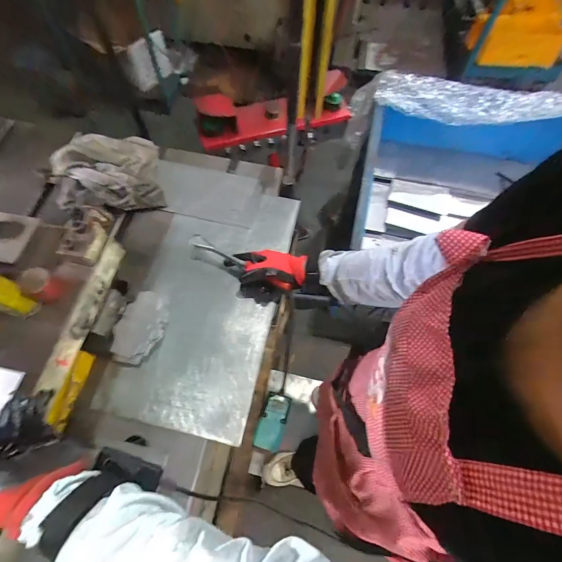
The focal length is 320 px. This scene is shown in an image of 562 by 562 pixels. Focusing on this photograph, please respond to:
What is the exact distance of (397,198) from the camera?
1.55 metres

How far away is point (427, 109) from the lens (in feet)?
4.55

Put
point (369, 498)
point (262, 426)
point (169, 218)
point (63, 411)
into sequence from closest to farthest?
point (369, 498)
point (63, 411)
point (169, 218)
point (262, 426)

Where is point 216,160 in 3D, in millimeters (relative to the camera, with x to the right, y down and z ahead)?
(-155, -289, 758)

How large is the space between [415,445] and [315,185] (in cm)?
189.2

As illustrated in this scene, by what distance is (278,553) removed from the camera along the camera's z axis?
25.9 centimetres

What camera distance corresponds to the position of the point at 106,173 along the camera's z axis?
673mm

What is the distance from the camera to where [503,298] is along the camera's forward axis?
0.31 meters

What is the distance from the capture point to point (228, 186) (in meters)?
0.74

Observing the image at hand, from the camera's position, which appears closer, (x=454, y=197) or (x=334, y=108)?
(x=334, y=108)

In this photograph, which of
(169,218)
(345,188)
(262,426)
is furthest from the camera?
(345,188)

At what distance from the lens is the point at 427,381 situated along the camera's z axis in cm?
24.0

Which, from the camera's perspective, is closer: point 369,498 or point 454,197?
point 369,498

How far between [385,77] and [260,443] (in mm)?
1620

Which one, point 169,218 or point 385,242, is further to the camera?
point 385,242

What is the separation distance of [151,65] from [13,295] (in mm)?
2173

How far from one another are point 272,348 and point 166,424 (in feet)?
2.73

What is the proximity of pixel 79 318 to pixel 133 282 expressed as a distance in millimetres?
157

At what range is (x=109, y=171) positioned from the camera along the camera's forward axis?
68.2 centimetres

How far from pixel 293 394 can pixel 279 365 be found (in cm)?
16.4

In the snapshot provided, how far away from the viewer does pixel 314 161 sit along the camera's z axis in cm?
180.4

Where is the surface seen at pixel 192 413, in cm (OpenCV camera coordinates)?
(-14.8, 22.1, 52.8)

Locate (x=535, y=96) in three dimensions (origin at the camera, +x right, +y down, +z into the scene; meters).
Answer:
(1.060, -0.767, 1.321)
